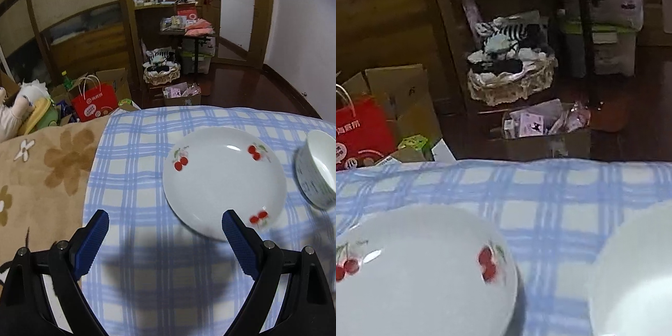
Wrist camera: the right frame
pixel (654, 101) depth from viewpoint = 1369 mm
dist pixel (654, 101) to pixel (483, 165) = 1156 mm
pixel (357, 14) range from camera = 1274 mm
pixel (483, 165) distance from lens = 398 mm
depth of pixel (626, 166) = 354 mm
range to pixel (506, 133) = 1095 mm
